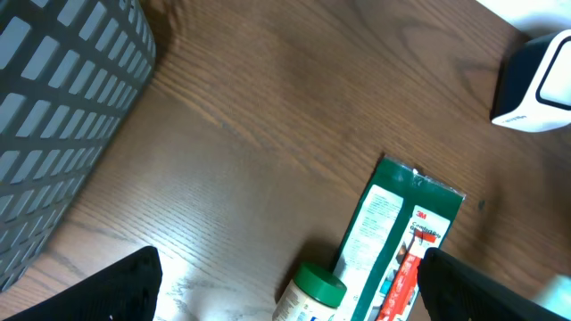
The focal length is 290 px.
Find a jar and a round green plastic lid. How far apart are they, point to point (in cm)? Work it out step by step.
Jar: pixel (312, 298), depth ≈ 33.9 cm
Round green plastic lid: pixel (316, 281), depth ≈ 34.1 cm
Gap across the image ≈ 2.0 cm
Depth gap = 34.1 - 33.9 = 0.2 cm
Total distance = √(gap across the image² + depth gap²) = √(2.0² + 0.2²) = 2.0 cm
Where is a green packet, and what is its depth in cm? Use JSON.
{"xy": [409, 204], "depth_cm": 40.6}
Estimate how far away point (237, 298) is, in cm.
38.8
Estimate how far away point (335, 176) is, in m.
0.41
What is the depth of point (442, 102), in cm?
43.1
